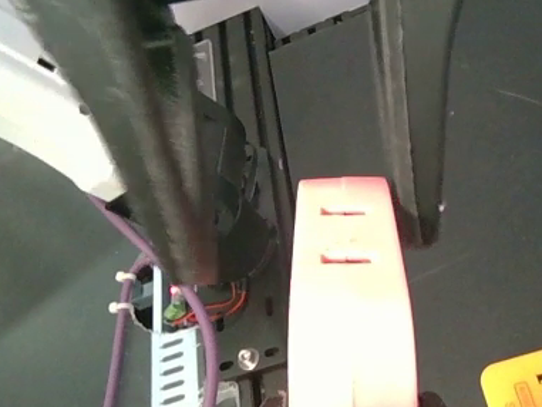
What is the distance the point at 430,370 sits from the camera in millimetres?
342

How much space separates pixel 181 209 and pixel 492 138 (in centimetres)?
36.6

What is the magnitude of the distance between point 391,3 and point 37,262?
526mm

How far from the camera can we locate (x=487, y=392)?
0.955 ft

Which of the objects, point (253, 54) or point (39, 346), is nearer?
point (39, 346)

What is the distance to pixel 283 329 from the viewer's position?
0.390 m

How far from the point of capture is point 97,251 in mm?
524

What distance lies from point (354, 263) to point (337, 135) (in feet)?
1.342

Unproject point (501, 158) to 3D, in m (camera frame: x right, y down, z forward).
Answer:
(0.172, -0.034, 0.402)

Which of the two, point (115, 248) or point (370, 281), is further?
point (115, 248)

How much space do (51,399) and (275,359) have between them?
0.197 meters

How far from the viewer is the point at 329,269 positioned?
0.267 ft

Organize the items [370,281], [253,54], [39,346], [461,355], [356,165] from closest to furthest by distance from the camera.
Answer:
[370,281] → [461,355] → [356,165] → [39,346] → [253,54]

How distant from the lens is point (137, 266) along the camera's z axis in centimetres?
48.3

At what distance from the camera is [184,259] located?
0.105 m

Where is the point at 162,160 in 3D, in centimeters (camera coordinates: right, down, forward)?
(-1.8, -0.7, 10.0)

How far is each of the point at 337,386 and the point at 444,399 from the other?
0.960 feet

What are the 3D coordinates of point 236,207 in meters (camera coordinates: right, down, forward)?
(-0.021, 0.003, 0.371)

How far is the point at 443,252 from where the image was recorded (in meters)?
0.382

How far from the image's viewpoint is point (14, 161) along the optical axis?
2.167 ft

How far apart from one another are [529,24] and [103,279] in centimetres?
43.0

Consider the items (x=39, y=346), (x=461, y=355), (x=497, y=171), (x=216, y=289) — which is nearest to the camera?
(x=461, y=355)

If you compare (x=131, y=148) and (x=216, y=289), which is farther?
(x=216, y=289)
